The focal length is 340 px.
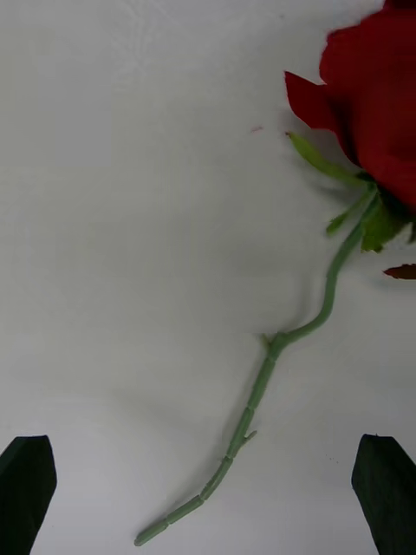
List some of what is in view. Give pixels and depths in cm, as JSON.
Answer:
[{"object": "stem", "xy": [261, 390], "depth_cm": 17.6}]

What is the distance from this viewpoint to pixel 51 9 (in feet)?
0.393

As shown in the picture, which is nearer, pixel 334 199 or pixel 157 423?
pixel 334 199

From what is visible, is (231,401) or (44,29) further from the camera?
(231,401)

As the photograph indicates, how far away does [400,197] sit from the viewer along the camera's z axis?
10.5cm

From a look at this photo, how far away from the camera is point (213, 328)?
16.4 centimetres

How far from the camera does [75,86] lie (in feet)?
0.420

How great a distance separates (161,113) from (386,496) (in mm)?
143

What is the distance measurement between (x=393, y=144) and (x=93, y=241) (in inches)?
4.64

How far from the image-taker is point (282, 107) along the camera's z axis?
0.428ft

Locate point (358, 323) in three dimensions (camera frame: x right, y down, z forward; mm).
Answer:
(73, 22, 162)

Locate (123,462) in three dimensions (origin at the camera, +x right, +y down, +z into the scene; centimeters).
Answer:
(-4.7, 10.6, 19.4)

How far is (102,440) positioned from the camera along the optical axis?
18.8 cm

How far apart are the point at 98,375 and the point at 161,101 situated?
0.432 ft

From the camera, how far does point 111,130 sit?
134 millimetres

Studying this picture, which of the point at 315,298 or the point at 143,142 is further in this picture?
the point at 315,298

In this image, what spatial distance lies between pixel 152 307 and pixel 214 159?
0.236 feet

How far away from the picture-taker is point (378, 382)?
6.85 inches
